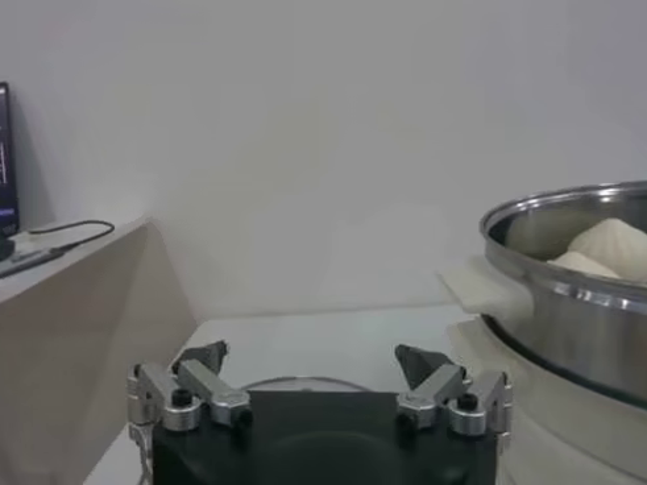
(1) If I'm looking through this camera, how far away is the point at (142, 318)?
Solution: 80.0 centimeters
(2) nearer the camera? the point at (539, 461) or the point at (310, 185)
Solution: The point at (539, 461)
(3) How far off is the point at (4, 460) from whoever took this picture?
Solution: 92.9 centimeters
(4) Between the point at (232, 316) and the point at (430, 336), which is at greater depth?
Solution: The point at (232, 316)
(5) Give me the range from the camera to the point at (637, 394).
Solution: 25.3 centimeters
